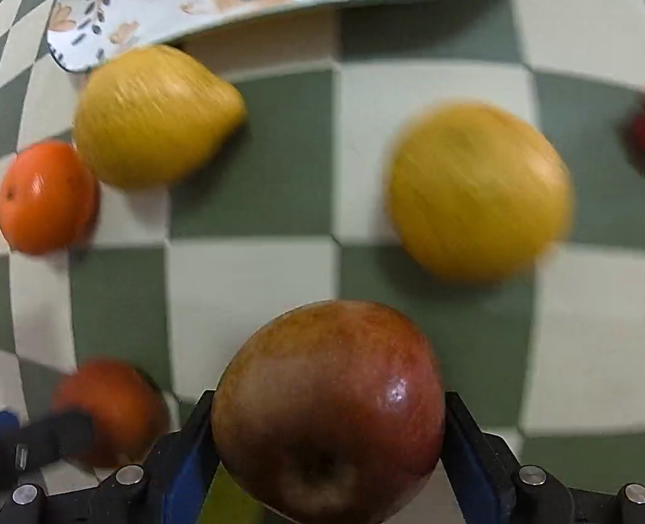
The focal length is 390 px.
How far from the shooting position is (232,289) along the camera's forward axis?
155mm

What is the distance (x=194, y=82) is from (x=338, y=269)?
0.086 m

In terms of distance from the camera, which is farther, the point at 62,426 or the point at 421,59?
the point at 421,59

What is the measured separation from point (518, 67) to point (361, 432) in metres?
0.140

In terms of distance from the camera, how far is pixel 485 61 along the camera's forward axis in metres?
0.126

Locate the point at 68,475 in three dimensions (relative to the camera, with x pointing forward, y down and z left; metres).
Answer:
(0.198, 0.145, 0.182)

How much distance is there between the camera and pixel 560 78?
118 millimetres

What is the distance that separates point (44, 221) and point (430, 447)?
0.593 feet

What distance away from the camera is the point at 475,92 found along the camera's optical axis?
5.03 inches

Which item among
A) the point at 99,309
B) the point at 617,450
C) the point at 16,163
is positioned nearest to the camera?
the point at 617,450

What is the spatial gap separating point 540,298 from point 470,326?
28 mm

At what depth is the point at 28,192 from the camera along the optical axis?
0.139 m

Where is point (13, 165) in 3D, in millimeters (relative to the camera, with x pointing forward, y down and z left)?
(143, -53, 154)

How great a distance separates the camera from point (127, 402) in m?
0.136

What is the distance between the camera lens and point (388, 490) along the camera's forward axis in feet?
0.255

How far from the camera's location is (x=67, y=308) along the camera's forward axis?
0.610 ft
